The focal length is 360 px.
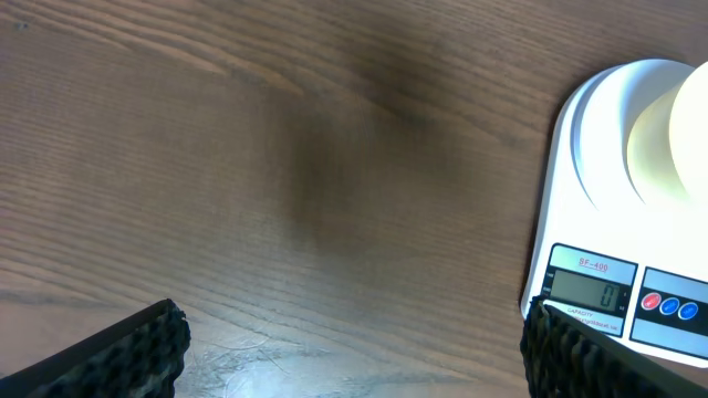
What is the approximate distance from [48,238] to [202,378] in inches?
5.72

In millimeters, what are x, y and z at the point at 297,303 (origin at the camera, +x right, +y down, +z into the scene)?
(-43, 74, 256)

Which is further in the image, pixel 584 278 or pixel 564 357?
pixel 584 278

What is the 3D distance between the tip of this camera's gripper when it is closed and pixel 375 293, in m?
0.17

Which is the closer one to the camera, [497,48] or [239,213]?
[239,213]

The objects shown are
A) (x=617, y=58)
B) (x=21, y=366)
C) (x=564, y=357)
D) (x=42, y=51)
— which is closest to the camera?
(x=564, y=357)

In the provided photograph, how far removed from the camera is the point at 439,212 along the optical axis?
275 mm

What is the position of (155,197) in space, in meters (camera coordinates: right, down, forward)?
(-0.145, -0.001, 0.258)

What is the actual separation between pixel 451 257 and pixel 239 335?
0.16m

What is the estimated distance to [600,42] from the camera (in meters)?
0.31

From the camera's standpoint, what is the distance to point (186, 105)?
27.0cm

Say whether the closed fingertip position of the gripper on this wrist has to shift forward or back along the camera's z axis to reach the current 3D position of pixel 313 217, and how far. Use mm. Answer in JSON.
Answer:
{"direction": "forward", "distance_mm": 171}

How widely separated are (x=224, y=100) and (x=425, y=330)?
0.749 ft

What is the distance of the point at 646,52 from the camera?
1.030 ft

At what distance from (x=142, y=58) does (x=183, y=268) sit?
163 millimetres

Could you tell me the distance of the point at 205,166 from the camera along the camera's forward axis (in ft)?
0.87

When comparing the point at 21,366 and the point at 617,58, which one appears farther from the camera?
the point at 617,58

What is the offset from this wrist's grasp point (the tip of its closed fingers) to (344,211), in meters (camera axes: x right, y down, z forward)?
(-0.008, -0.024, 0.173)

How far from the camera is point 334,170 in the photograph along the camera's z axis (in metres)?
0.27

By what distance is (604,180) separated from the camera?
0.25m

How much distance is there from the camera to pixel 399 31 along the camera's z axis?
11.61 inches

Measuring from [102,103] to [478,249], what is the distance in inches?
11.90

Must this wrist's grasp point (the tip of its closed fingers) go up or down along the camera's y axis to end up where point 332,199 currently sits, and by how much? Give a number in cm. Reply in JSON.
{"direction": "up", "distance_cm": 3.4}

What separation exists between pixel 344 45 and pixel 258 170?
0.12 m

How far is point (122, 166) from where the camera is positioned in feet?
0.85

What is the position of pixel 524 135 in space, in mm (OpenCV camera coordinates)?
(136, -52, 291)

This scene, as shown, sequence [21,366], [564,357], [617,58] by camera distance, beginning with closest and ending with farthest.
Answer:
1. [564,357]
2. [21,366]
3. [617,58]
